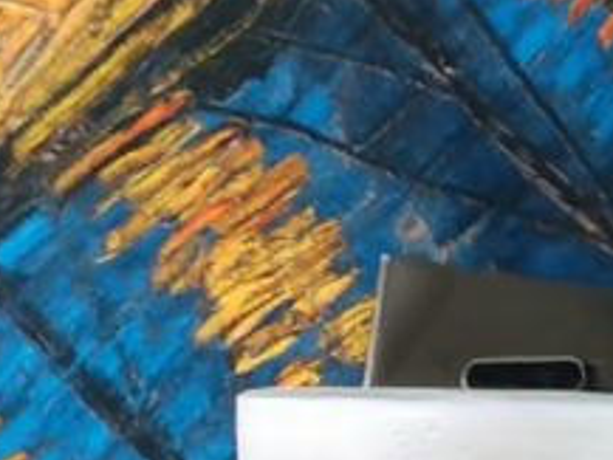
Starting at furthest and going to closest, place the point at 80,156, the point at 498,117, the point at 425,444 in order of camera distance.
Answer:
the point at 80,156, the point at 498,117, the point at 425,444

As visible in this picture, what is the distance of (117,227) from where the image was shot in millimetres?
408

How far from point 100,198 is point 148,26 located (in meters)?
0.056

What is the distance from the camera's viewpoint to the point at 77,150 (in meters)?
0.413

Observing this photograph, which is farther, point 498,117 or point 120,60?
point 120,60

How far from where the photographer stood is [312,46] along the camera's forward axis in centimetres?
39.8

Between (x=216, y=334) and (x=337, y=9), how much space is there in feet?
0.347

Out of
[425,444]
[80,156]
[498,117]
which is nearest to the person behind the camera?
[425,444]

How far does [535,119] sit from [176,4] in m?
0.118

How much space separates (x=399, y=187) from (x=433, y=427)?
0.165 meters

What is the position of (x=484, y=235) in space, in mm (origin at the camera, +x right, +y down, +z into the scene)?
(54, 2, 384)

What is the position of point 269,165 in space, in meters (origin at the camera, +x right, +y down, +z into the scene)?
(-0.011, -0.020, 0.401)

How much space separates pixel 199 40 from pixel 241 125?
30 millimetres

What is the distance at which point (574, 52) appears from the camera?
1.261ft

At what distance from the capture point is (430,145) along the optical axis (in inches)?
15.33

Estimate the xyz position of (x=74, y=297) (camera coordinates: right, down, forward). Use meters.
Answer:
(-0.071, 0.021, 0.408)

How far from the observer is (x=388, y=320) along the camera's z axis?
0.376 meters

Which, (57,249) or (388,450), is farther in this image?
(57,249)

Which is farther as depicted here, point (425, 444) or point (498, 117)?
point (498, 117)

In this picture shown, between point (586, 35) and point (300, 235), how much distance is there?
0.350 feet

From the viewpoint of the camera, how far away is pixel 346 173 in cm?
39.5

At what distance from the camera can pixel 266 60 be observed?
40.4cm

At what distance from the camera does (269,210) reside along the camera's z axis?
399 millimetres
